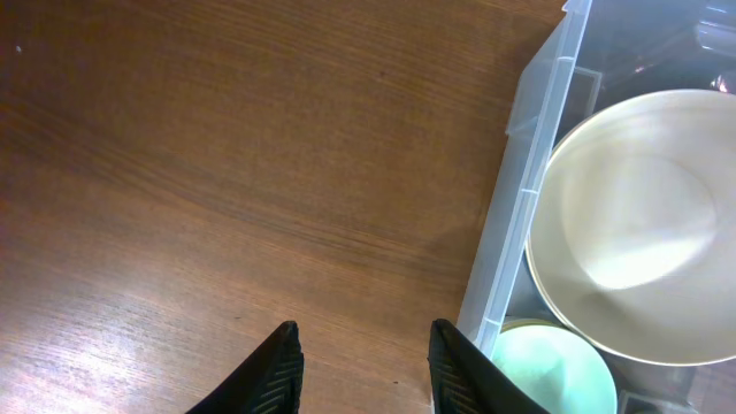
Find: distance between gripper tips and the bowl at 633,239.
Options: 23.5 inches | 12.9 inches
-> 12.9 inches
